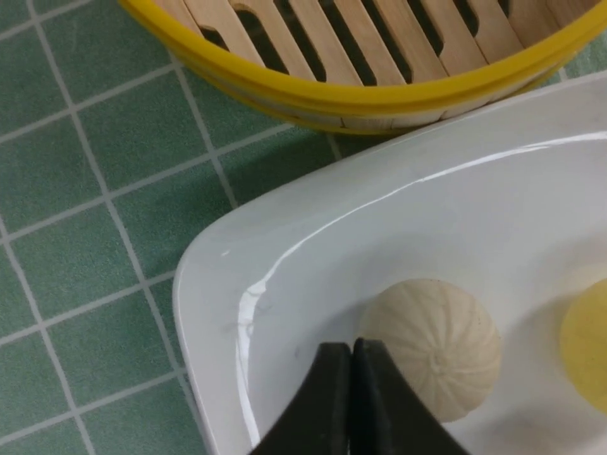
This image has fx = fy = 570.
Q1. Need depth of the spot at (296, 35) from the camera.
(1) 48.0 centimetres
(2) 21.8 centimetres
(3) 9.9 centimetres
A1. 2

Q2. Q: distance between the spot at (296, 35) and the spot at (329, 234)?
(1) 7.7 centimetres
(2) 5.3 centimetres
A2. 1

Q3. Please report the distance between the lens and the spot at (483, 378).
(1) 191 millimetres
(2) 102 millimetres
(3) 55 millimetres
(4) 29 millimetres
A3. 1

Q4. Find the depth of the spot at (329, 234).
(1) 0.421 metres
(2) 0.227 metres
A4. 2

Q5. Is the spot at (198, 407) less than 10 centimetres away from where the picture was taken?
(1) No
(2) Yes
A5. 1

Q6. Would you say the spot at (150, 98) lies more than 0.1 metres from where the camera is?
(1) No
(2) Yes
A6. 2

